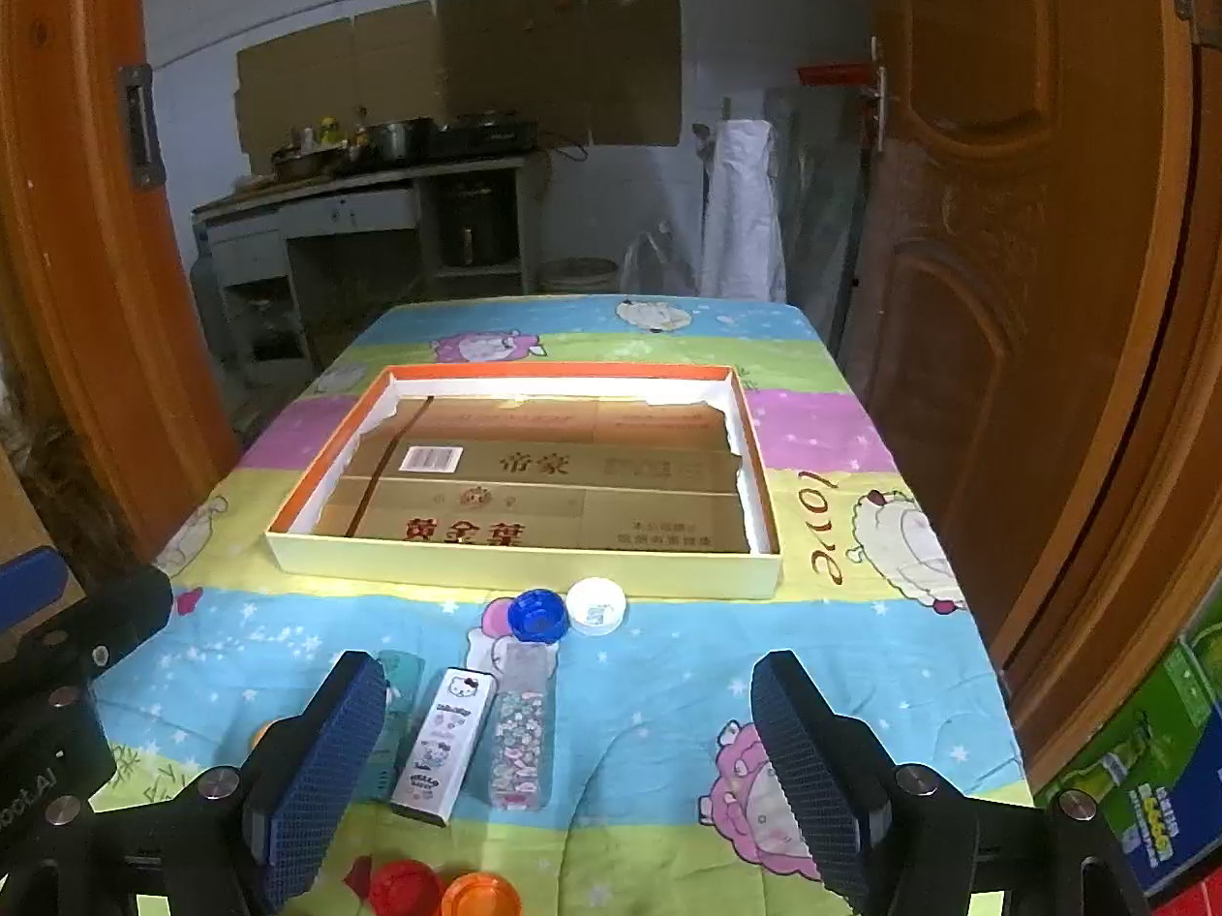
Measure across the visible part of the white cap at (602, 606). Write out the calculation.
True size ~ 3.0 cm
Edges: (566, 606), (626, 606)
Size in the image = 626 - 566 = 60 px
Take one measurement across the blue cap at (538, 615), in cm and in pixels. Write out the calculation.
True size ~ 3.0 cm
Edges: (507, 615), (566, 615)
Size in the image = 566 - 507 = 59 px
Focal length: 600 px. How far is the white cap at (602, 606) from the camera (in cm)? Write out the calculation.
Distance = focal length * true size / size in the image = 600 * 3.0 / 60 = 30.0 cm
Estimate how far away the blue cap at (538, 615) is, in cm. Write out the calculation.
Distance = focal length * true size / size in the image = 600 * 3.0 / 59 = 30.5 cm
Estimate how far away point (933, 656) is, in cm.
27.1
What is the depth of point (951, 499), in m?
0.737
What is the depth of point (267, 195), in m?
1.596
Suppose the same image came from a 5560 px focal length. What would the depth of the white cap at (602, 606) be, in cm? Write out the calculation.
Distance = focal length * true size / size in the image = 5560 * 3.0 / 60 = 278.0 cm
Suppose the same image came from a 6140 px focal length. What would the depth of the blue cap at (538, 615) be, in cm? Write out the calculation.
Distance = focal length * true size / size in the image = 6140 * 3.0 / 59 = 312.2 cm
